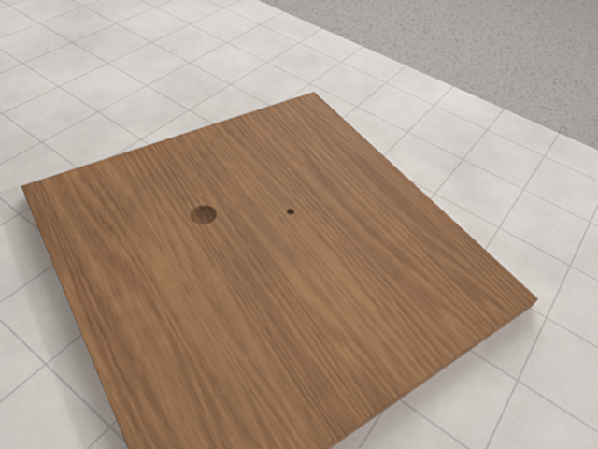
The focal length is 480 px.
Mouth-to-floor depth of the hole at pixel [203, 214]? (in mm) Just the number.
4

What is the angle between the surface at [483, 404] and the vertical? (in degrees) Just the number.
90

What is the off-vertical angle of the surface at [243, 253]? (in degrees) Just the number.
90

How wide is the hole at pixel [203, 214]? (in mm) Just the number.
15

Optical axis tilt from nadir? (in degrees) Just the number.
41

